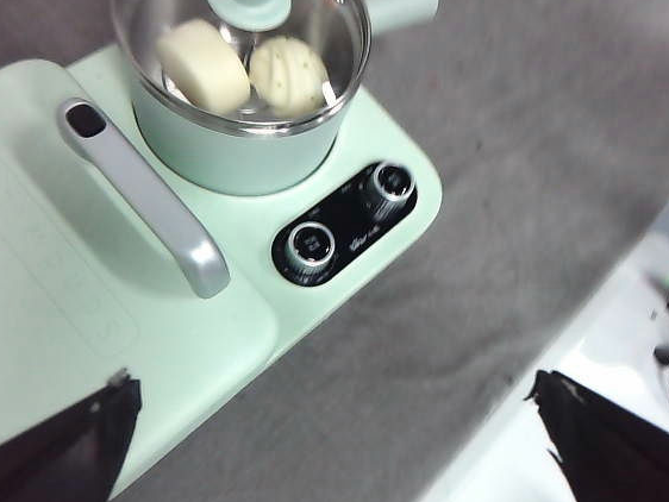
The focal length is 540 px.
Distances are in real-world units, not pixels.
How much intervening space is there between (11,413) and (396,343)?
270mm

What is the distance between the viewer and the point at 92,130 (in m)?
0.311

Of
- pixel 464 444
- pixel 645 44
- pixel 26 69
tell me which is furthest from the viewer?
pixel 645 44

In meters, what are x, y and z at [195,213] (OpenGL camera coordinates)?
(-0.097, 0.026, -0.382)

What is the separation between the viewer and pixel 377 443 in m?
0.410

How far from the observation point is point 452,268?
1.565ft

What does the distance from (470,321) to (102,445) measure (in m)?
0.393

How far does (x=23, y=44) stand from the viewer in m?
0.460

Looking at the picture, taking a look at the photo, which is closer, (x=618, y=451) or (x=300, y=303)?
(x=618, y=451)

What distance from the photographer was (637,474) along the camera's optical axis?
85mm

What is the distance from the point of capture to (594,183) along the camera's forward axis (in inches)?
21.47

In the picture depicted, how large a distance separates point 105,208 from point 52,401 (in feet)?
0.380

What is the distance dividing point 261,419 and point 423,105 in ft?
1.086

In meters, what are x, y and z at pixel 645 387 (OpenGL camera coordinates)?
(0.275, -0.121, -0.476)

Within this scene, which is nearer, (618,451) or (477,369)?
(618,451)

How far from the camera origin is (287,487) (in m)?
0.386

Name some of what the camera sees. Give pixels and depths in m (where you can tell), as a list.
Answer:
- counter (523, 167): 0.533 m
- glass lid (239, 49)

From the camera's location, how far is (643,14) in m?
0.649
